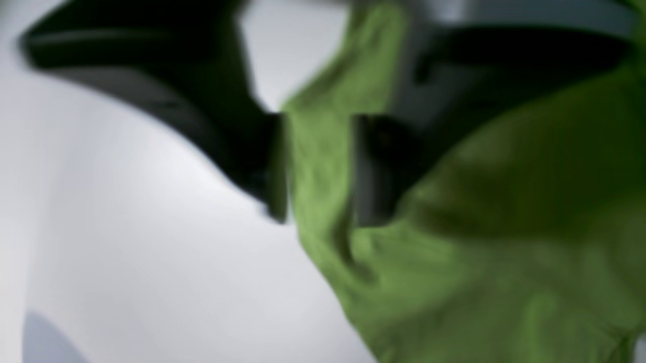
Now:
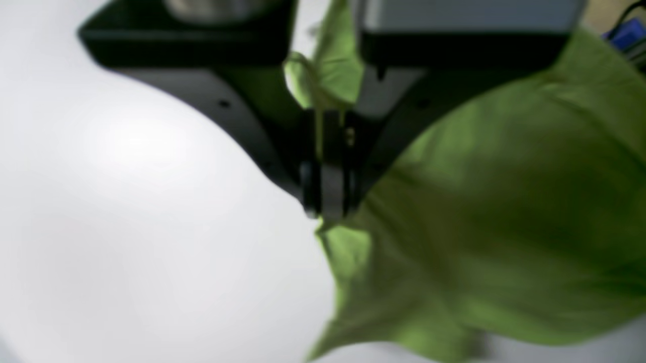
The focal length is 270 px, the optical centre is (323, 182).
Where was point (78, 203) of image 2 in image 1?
[144, 211]
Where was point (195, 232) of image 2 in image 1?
[245, 227]
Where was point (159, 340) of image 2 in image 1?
[232, 343]
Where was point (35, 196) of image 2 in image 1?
[110, 209]
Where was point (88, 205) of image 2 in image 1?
[151, 211]
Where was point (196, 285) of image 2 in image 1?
[256, 284]
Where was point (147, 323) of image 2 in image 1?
[219, 325]
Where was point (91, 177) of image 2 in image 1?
[149, 184]
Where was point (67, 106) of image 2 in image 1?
[119, 120]
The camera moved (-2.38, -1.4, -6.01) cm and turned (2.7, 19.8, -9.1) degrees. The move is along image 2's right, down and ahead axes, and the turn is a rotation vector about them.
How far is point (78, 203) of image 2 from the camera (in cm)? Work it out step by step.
Same point in image 1: (144, 211)
Lens distortion: small
With the camera's turn undone = (144, 211) rotated by (-2.7, -19.8, 9.1) degrees = (-46, 188)
Shift in x = -46 - 78 = -124 px
Pixels from centre = -46 - 323 = -369 px
Depth = (focal length * move right - pixels from centre * move ahead) / shift = (270 * (-2.38) - (-369) * (-6.01)) / (-124) = (-642.6 - 2217.69) / (-124) = -2860.29 / (-124) = 23.1 cm
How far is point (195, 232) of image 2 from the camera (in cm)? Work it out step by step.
Same point in image 1: (245, 227)
Lens distortion: small
With the camera's turn undone = (245, 227) rotated by (-2.7, -19.8, 9.1) degrees = (117, 226)
Shift in x = 117 - 195 = -78 px
Pixels from centre = 117 - 323 = -206 px
Depth = (focal length * move right - pixels from centre * move ahead) / shift = (270 * (-2.38) - (-206) * (-6.01)) / (-78) = (-642.6 - 1238.06) / (-78) = -1880.66 / (-78) = 24.1 cm
